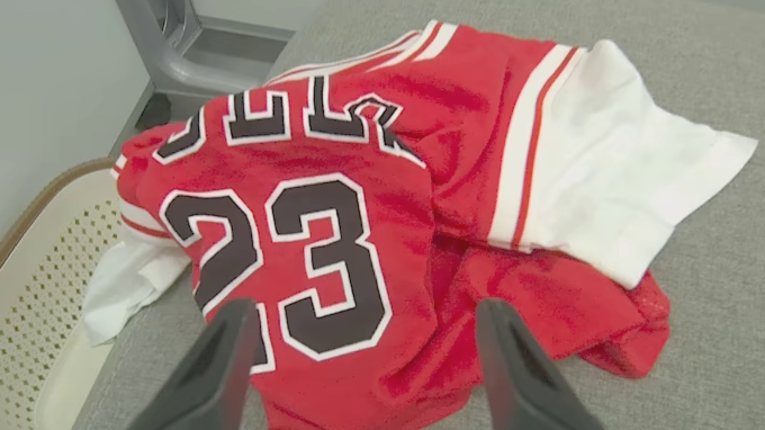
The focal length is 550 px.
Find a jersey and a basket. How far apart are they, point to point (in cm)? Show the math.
Jersey: at (413, 112), depth: about 24.3 cm
Basket: at (15, 369), depth: about 54.3 cm
Difference in the image plane: about 39.4 cm
Depth difference = 54.3 - 24.3 = 30.0 cm
Distance = sqrt(difference in the image plane^2 + depth difference^2) = sqrt(39.4^2 + 30.0^2) = 49.5 cm
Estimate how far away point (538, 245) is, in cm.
22.7
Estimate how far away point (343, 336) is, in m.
0.21
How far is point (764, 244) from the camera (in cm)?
24.1
